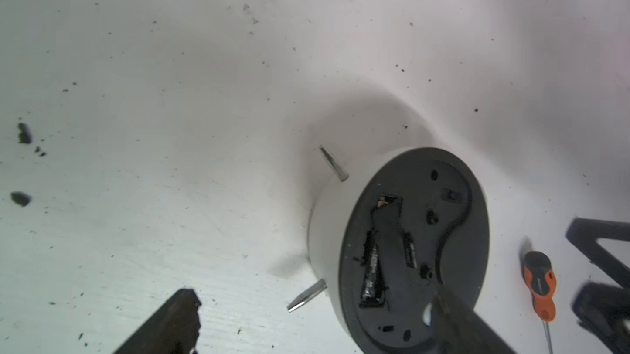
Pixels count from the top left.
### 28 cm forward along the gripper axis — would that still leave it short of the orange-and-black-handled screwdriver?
No

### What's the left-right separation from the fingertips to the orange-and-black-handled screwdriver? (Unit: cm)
22.9 cm right.

